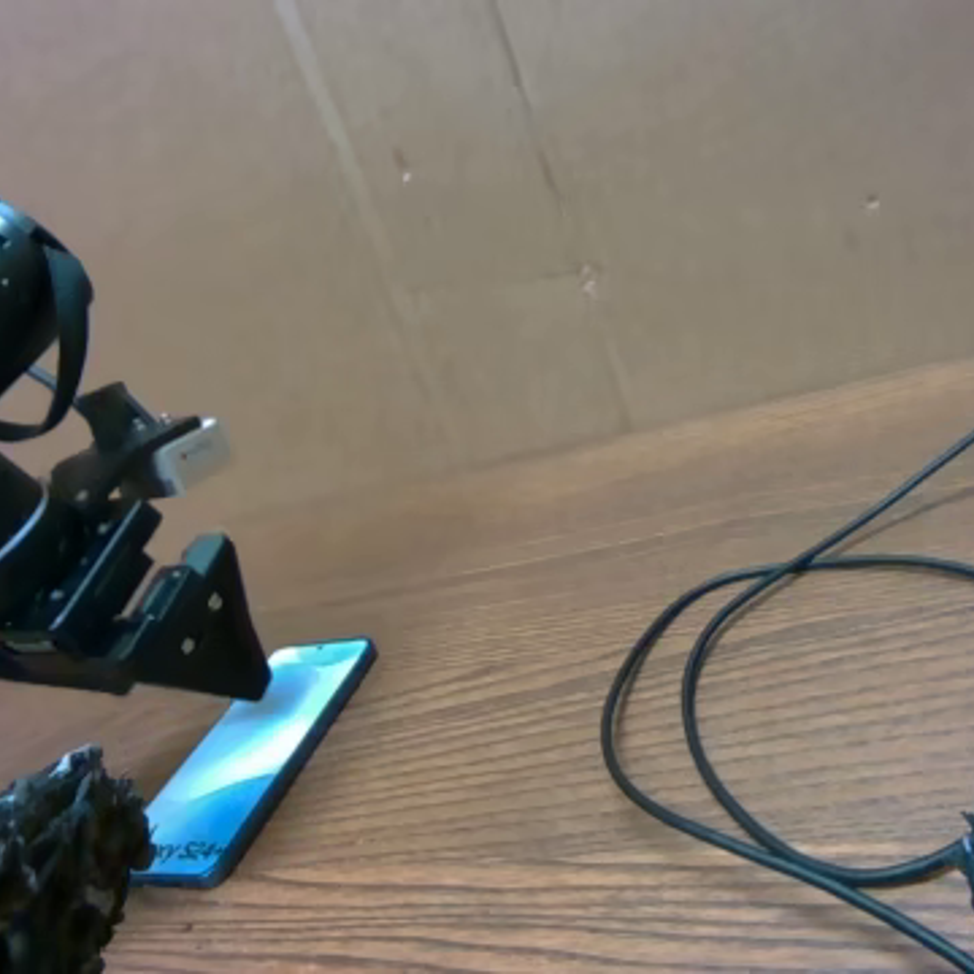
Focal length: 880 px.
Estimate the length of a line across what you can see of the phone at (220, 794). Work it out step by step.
Actual size: about 15.5 cm
Endpoints: (160, 882), (326, 642)
Size in the image = sqrt((326 - 160)^2 + (882 - 642)^2) = 292 px
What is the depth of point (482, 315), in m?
0.636
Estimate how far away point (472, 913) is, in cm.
31.6
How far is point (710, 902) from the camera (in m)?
0.286
